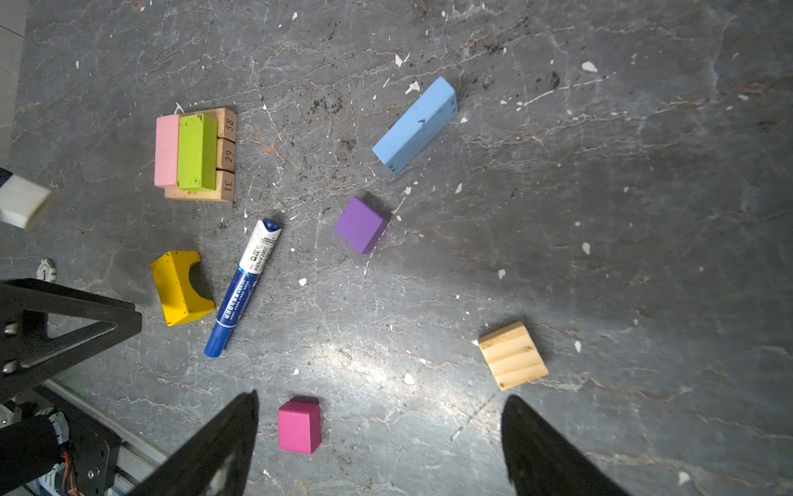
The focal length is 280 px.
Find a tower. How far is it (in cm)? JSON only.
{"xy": [193, 154], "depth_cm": 24.1}
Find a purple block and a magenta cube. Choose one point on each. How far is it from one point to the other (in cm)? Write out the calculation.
Purple block: pixel (360, 224), depth ≈ 20.3 cm
Magenta cube: pixel (300, 425), depth ≈ 21.6 cm
Difference in the image plane ≈ 15.3 cm
Depth difference = 21.6 − 20.3 = 1.3 cm
Total distance = √(difference in the image plane² + depth difference²) = √(15.3² + 1.3²) = 15.4 cm
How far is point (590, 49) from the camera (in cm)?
17.2
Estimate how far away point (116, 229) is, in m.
0.321
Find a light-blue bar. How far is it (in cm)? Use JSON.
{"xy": [415, 124], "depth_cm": 17.8}
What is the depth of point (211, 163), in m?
0.246
